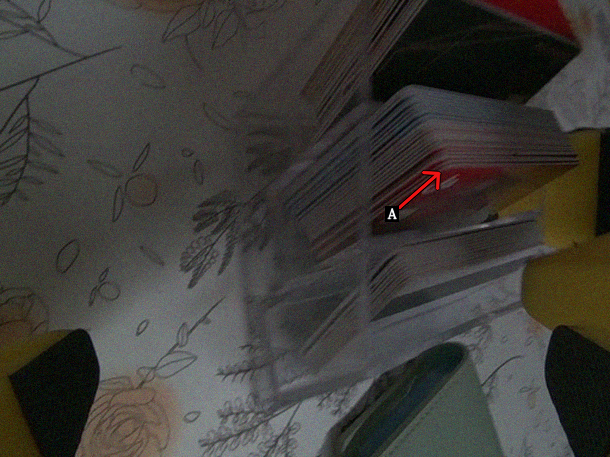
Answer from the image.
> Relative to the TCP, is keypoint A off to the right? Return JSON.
{"estimate": true}
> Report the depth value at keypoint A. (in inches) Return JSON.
{"estimate_in": 4.3}
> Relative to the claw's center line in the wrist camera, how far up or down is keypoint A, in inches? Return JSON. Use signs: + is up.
{"up_in": 1.0}
